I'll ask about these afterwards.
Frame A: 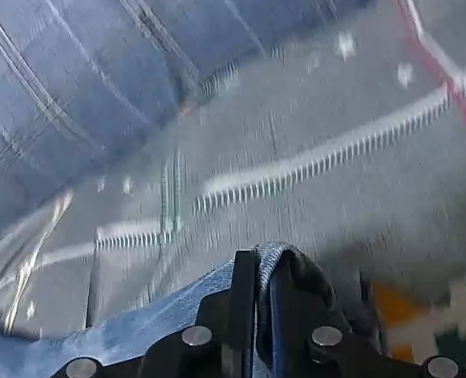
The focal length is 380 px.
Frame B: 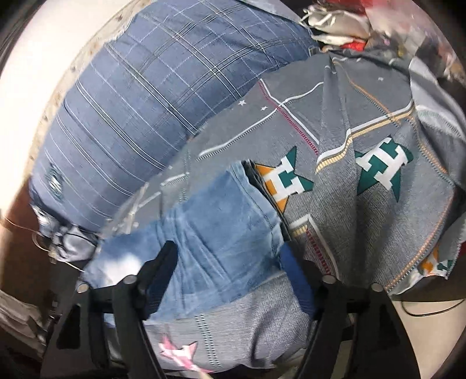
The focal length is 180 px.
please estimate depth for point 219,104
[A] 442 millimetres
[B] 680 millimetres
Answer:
A
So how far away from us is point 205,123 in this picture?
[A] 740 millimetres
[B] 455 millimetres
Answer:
B
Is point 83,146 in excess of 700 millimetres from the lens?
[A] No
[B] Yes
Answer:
A
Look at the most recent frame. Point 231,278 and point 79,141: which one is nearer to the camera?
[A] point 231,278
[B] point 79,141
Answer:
A
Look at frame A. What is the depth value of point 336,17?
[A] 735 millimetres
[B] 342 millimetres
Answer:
B
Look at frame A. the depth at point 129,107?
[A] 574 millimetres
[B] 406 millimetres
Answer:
B
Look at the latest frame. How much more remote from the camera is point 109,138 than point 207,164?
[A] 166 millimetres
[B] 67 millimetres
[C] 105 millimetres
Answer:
C
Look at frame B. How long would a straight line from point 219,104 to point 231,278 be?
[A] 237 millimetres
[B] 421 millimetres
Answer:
B
